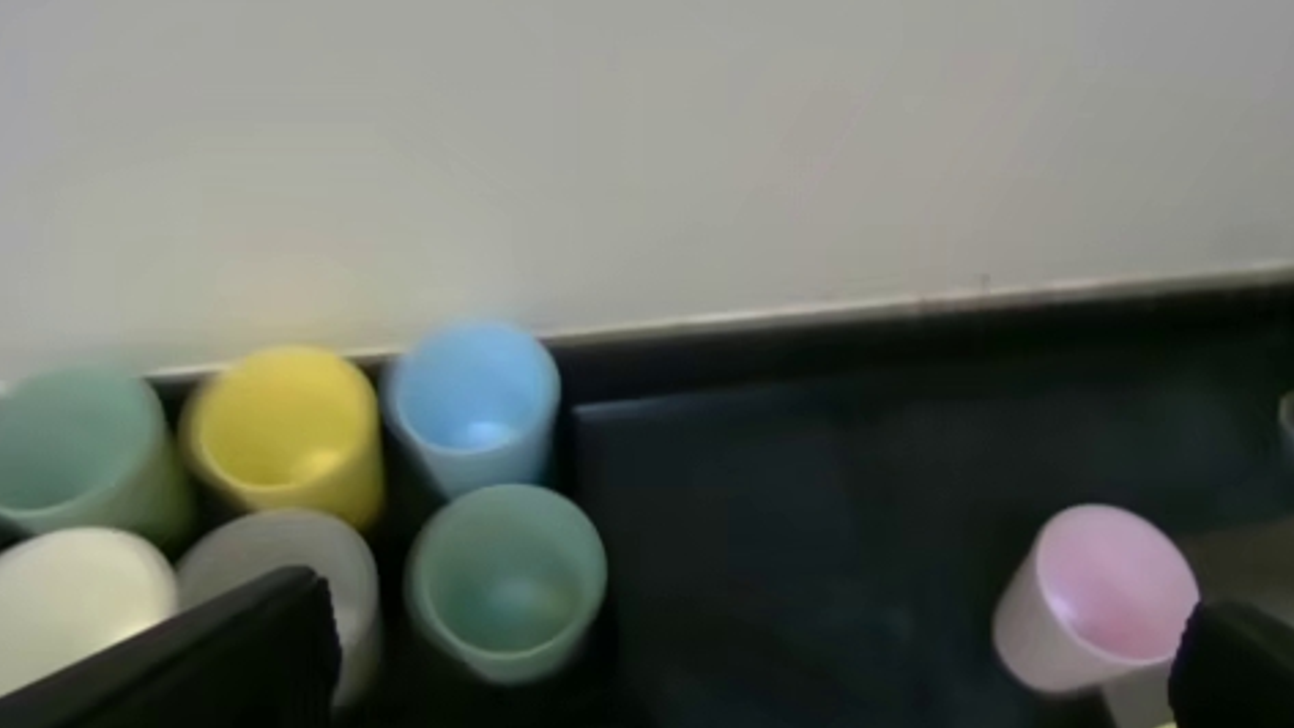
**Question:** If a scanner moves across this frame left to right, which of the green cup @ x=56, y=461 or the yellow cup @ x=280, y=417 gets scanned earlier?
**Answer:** the green cup

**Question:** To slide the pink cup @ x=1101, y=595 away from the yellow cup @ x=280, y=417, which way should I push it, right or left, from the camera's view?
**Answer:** right

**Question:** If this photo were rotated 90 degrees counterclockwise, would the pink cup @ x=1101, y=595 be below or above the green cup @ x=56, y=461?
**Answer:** above

